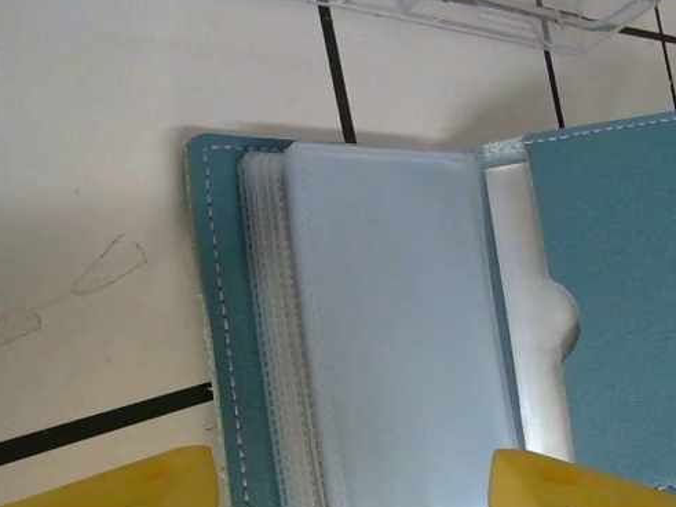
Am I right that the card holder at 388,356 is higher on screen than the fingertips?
yes
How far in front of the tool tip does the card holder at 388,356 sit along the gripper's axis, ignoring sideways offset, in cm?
approximately 3.3 cm
